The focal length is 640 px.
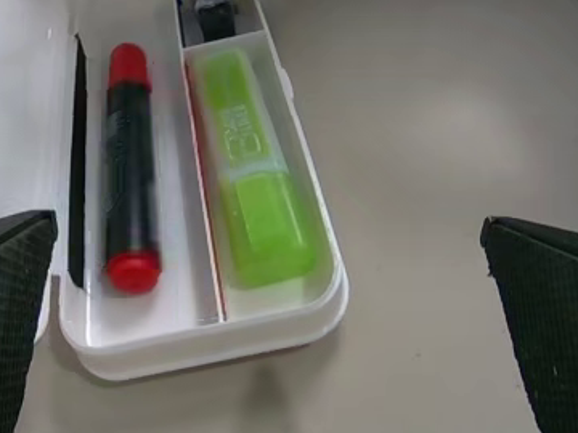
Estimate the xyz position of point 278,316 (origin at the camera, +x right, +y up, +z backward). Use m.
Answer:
(-0.003, -0.028, -0.177)

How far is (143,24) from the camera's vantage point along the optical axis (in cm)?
29.0

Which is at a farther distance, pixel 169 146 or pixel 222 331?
pixel 169 146

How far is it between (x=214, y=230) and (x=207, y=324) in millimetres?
37

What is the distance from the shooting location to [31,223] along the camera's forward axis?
0.094 metres

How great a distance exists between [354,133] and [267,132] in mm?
36

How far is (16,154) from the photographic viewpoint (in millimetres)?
212

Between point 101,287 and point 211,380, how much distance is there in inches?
1.90

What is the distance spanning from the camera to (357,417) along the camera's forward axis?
0.176 m

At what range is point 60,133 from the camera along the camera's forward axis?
0.773 feet

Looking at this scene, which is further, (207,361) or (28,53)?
(28,53)

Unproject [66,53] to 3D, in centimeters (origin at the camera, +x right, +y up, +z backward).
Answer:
(-9.9, 7.3, -27.2)

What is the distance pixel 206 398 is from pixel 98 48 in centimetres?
17.2

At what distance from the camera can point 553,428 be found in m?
0.086

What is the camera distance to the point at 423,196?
0.730 ft

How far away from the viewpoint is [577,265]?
0.081 metres

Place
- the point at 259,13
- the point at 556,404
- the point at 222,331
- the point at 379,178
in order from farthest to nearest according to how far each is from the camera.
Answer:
the point at 259,13 → the point at 379,178 → the point at 222,331 → the point at 556,404

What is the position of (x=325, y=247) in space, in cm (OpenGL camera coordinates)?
(1.1, -0.9, -19.6)

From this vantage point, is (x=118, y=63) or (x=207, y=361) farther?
(x=118, y=63)

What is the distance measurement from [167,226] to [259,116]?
0.054 m

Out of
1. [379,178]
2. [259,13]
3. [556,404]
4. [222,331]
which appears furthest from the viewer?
[259,13]

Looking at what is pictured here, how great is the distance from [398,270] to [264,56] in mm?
110

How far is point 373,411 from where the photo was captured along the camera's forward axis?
0.580ft
